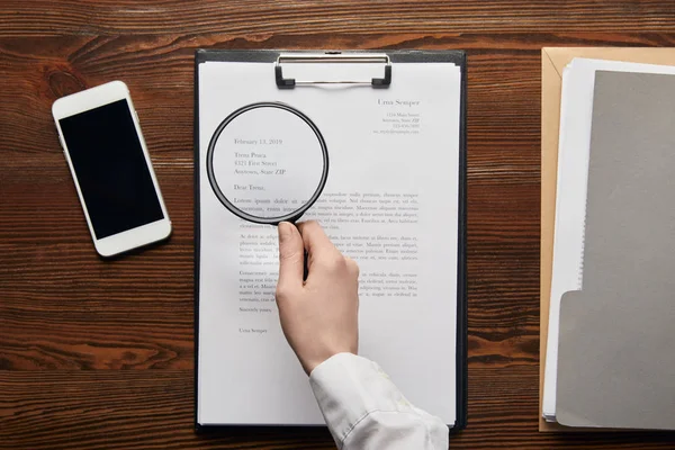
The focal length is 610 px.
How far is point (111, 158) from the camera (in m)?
0.75
